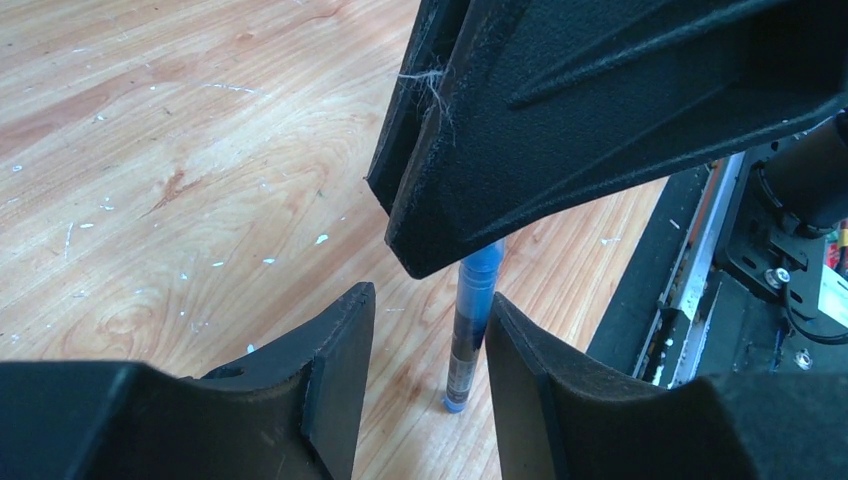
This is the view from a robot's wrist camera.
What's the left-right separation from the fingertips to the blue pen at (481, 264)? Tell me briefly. Probably 12 mm right.
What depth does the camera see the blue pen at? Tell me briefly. Estimated at 97 mm.
